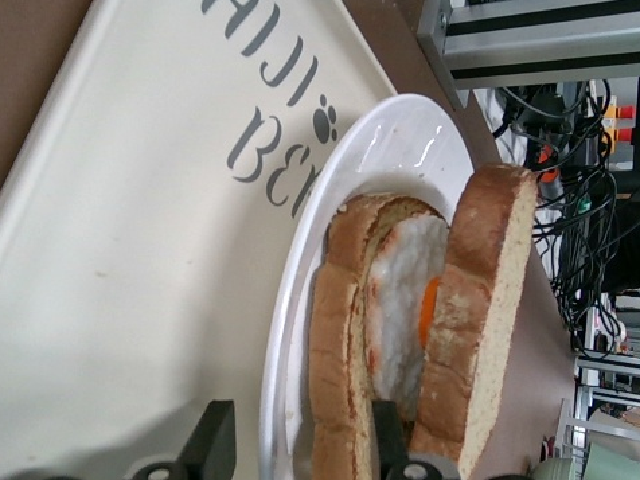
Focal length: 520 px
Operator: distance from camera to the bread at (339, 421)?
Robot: 19.1 cm
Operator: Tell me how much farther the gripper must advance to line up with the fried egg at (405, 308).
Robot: 4.8 cm
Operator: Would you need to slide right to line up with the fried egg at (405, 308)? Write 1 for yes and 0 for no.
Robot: 1
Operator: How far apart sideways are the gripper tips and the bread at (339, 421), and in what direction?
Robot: right 1.2 cm
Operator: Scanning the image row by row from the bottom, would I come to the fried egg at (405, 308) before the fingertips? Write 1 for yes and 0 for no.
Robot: 0
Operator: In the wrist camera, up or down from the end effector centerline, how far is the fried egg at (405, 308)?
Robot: up 2.7 cm
